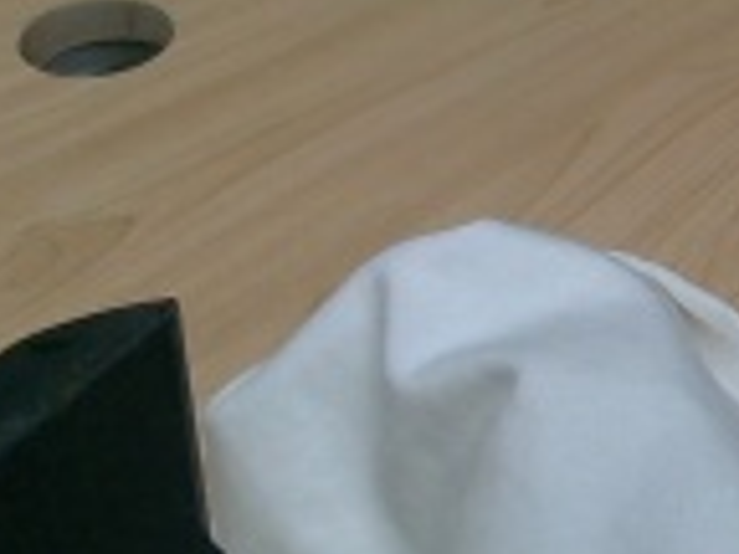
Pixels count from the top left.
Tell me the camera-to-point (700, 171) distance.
13.5 inches.
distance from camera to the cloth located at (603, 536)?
6.7 inches.
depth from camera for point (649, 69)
15.1 inches.
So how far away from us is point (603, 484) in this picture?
6.9 inches.
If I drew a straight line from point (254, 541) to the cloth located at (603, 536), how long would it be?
3.1 inches.
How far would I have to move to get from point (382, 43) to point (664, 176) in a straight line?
4.6 inches.
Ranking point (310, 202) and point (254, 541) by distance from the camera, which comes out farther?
Point (310, 202).
